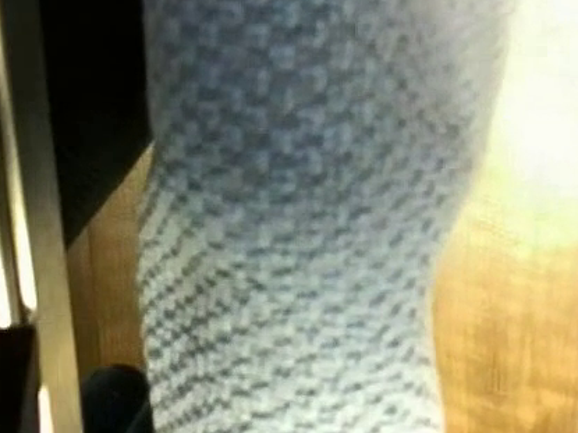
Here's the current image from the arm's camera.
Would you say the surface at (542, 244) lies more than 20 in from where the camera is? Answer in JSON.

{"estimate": true}

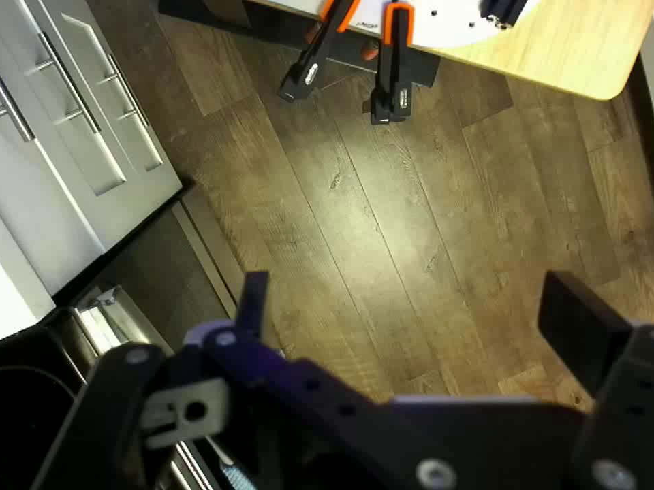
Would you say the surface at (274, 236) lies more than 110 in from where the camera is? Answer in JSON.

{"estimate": false}

